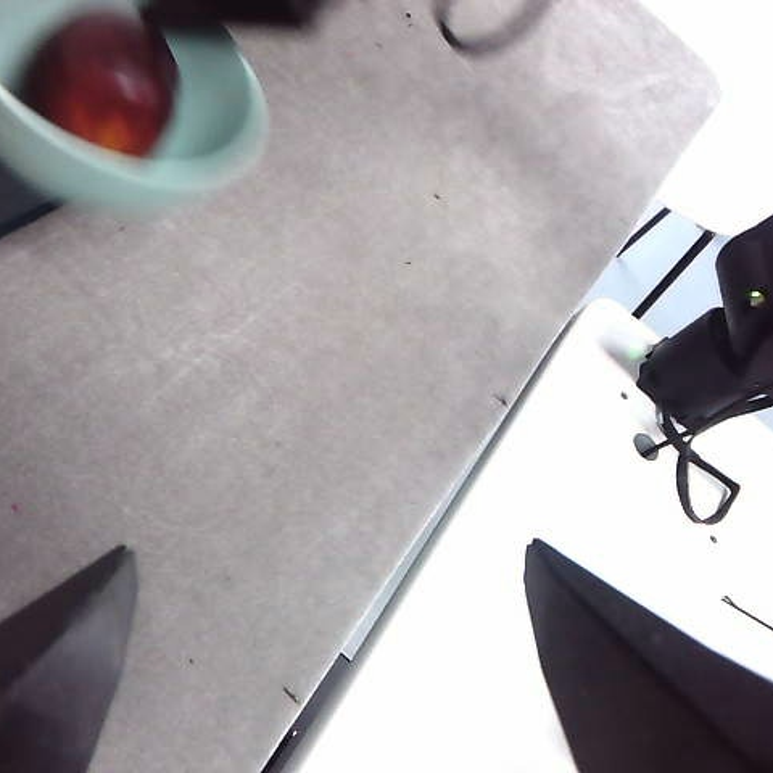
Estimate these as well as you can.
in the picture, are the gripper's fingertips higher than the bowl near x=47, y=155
no

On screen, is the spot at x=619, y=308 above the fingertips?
yes

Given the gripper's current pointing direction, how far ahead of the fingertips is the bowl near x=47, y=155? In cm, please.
17.9 cm

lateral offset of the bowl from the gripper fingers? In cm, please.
10.6 cm left

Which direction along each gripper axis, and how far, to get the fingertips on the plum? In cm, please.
9.0 cm left / 8.1 cm up / 20.3 cm forward

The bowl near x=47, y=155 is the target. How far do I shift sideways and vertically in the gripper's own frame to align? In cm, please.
10.6 cm left / 5.6 cm up

